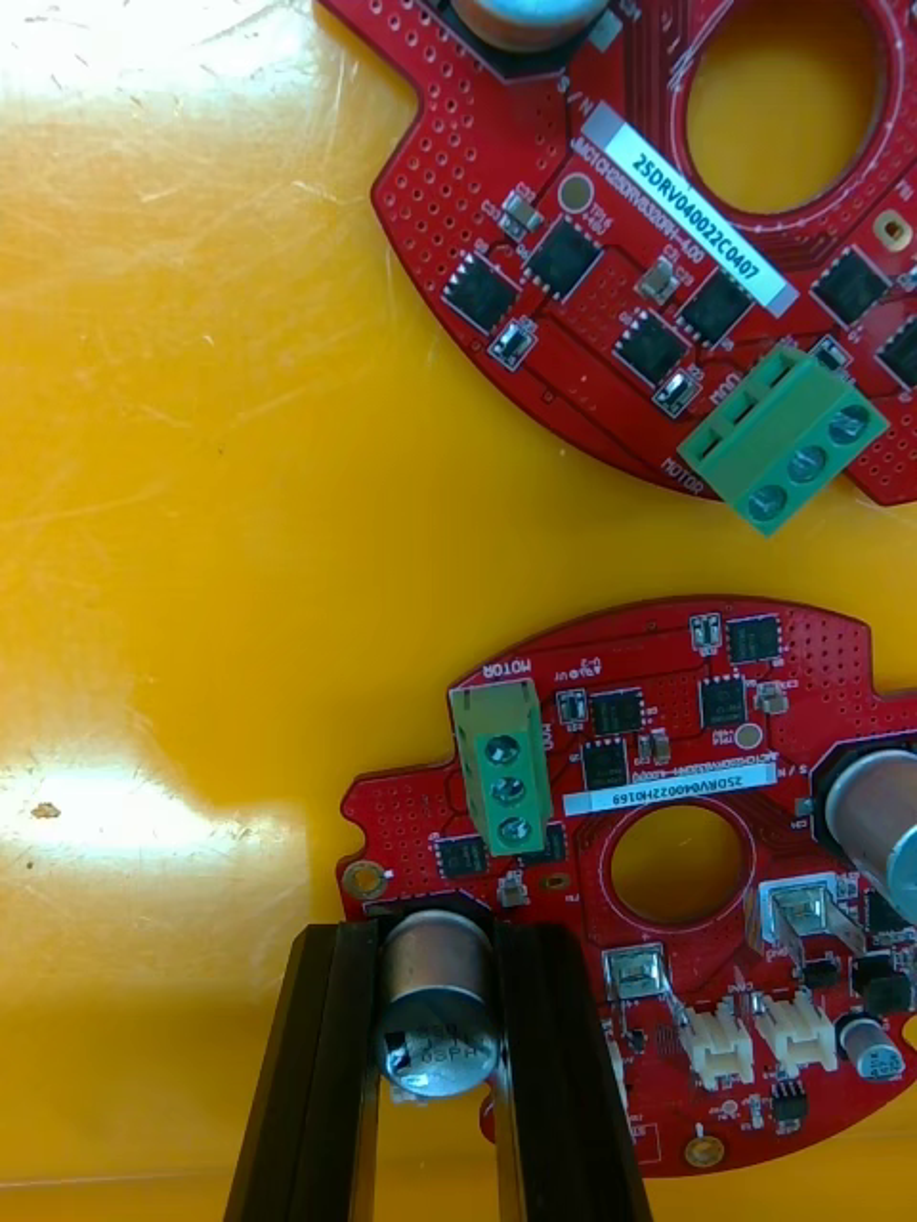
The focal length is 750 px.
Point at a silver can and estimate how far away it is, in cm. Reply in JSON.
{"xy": [438, 1020], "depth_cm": 8.9}
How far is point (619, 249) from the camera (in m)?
0.076
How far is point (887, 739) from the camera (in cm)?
9.9
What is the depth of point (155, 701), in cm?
9.5
